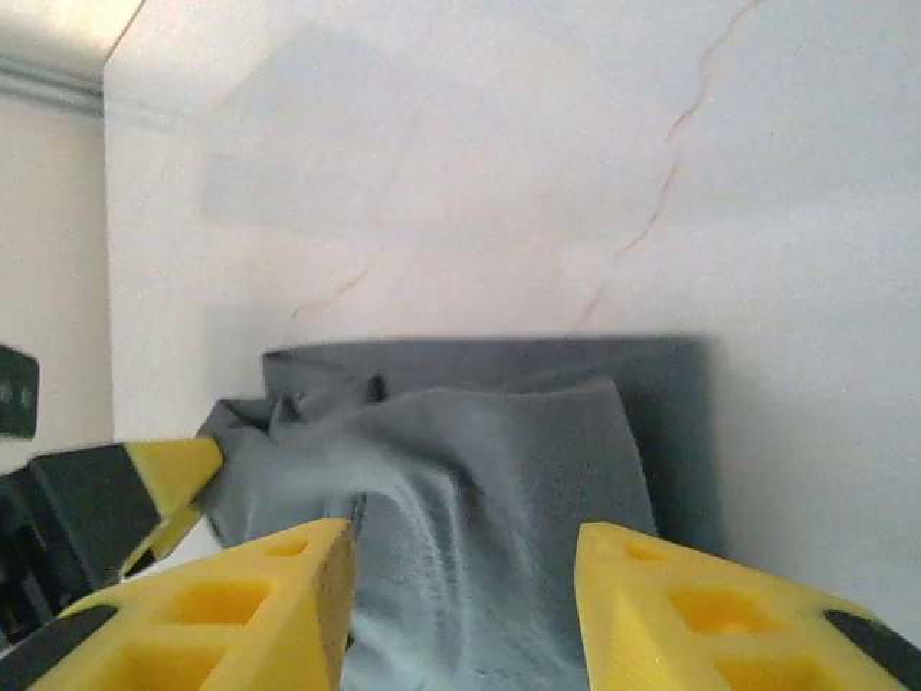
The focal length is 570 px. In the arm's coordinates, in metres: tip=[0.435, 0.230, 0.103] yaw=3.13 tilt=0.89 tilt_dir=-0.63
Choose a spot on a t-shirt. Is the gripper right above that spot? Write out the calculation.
T-shirt: at (490, 432)
Spot straight below the gripper: (688, 470)
Offset right in the image: about -0.035 m
Offset up in the image: about 0.011 m
Image right, in the arm's axes = (cos(yaw), sin(yaw)) = (cos(3.13), sin(3.13)) = (-1.000, 0.012)
Image up, in the arm's axes = (-sin(yaw), cos(yaw)) = (-0.012, -1.000)
Move = offset right * image right + offset up * image up = -0.035 * (-1.000, 0.012) + 0.011 * (-0.012, -1.000) = (0.035, -0.011) m
Goal = tip + move = (0.435, 0.230) + (0.035, -0.011) = (0.470, 0.219) m
Length of the move = sqrt(0.035^2 + (-0.011)^2) = 0.037 m
Lined up (within 0.02 m)? 0.037 >= 0.02, so no
